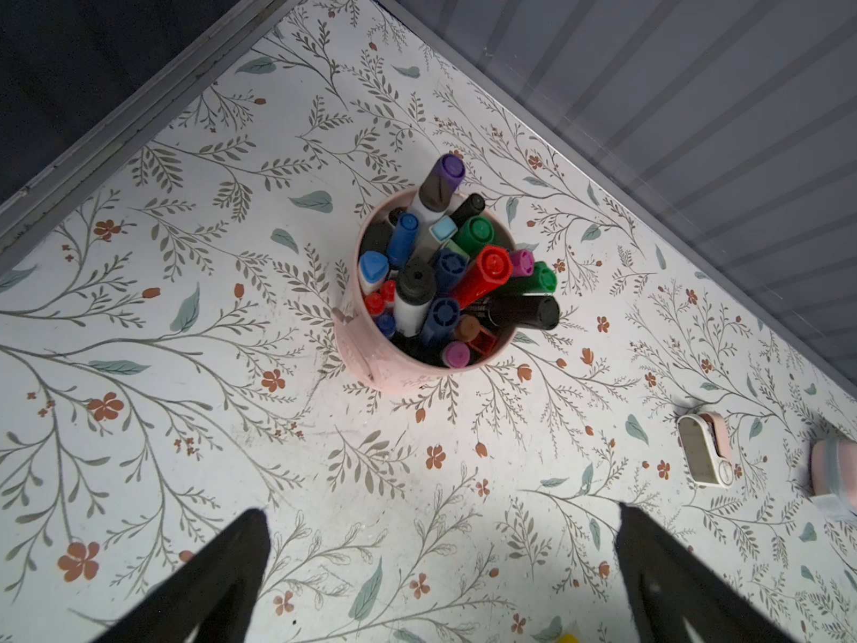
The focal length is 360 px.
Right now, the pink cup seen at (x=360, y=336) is 9.9 cm from the gripper tips.
